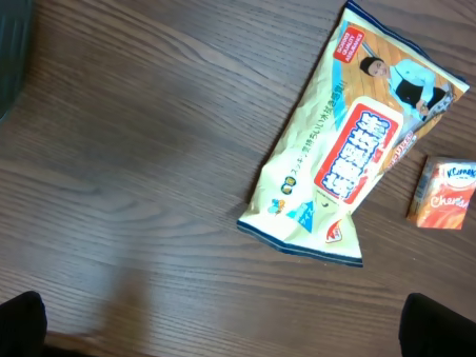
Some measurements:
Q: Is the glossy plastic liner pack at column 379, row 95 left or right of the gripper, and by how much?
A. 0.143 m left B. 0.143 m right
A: B
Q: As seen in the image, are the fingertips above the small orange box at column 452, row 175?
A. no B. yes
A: A
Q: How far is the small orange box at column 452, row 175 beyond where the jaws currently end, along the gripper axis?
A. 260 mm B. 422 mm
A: A
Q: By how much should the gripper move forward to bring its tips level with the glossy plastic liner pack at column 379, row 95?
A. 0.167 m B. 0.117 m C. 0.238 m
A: C
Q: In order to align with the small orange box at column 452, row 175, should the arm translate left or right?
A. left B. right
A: B
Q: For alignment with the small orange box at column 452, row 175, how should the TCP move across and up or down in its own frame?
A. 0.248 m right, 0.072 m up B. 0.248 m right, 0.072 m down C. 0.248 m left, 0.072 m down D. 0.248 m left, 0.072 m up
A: B
